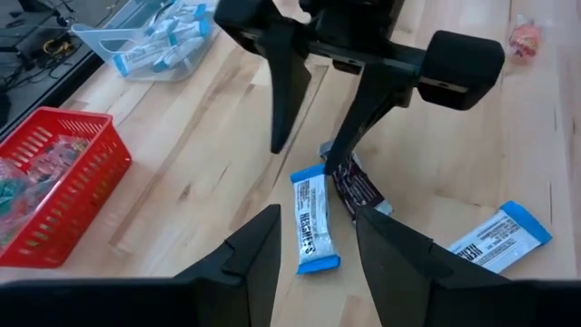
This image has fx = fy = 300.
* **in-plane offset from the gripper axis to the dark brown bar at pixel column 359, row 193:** 1.6 inches to the right, 1.7 inches down
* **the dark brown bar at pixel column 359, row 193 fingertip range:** 5.0 inches
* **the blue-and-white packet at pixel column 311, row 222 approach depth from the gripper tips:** 3.9 inches
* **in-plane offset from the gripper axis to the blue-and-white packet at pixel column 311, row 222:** 0.1 inches to the right, 2.4 inches down
